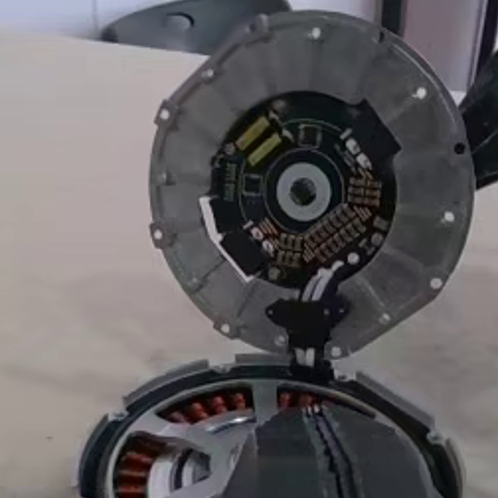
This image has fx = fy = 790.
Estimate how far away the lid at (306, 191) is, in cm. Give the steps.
Actual span ≈ 7.9 cm
Edge pixels: (192, 298), (433, 73)
Apparent span = √((433 − 192)² + (298 − 73)²) = 330 px
Distance = focal length × actual span ÷ apparent span = 790 × 7.9 ÷ 330 = 18.9 cm
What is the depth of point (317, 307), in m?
0.19
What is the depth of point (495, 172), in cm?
19.6
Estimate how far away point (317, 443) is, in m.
0.08
